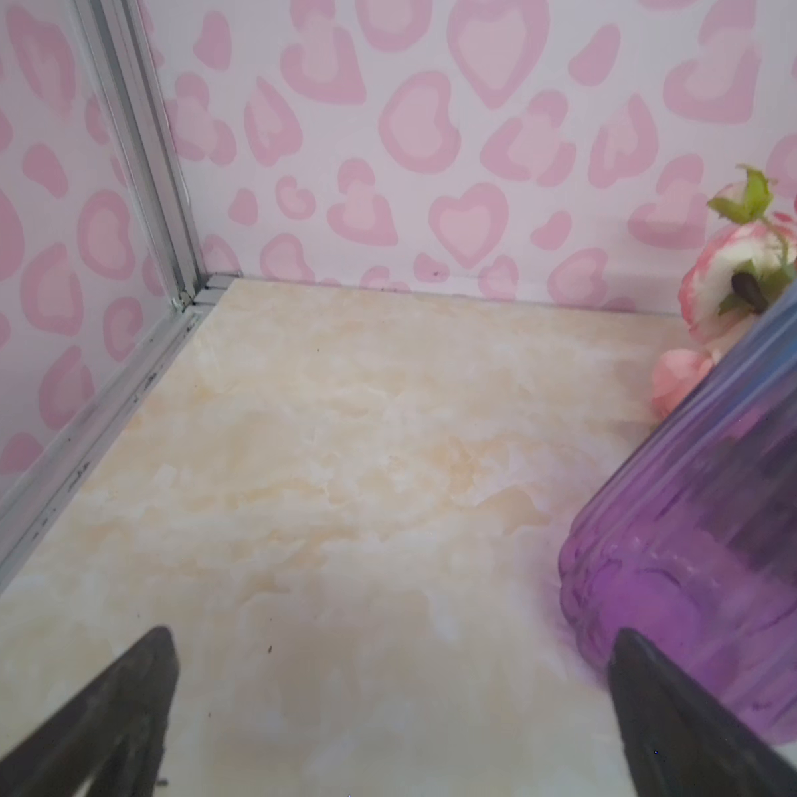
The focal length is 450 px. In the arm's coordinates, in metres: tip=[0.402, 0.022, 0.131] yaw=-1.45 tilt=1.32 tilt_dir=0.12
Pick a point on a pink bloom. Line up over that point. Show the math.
Pink bloom: at (681, 366)
Spot straight below the gripper: (378, 789)
Offset right in the image ≈ 0.198 m
Offset up in the image ≈ 0.196 m
Image right, in the arm's axes = (cos(yaw), sin(yaw)) = (cos(-1.45), sin(-1.45)) = (0.121, -0.993)
Image up, in the arm's axes = (-sin(yaw), cos(yaw)) = (0.993, 0.121)
Move = offset right * image right + offset up * image up = 0.198 * (0.121, -0.993) + 0.196 * (0.993, 0.121) = (0.219, -0.173) m
New position = tip + move = (0.402, 0.022) + (0.219, -0.173) = (0.621, -0.151) m
Distance to move = sqrt(0.219^2 + (-0.173)^2) = 0.279 m
Lined up before the move (within 0.02 m)? 0.279 >= 0.02, so no
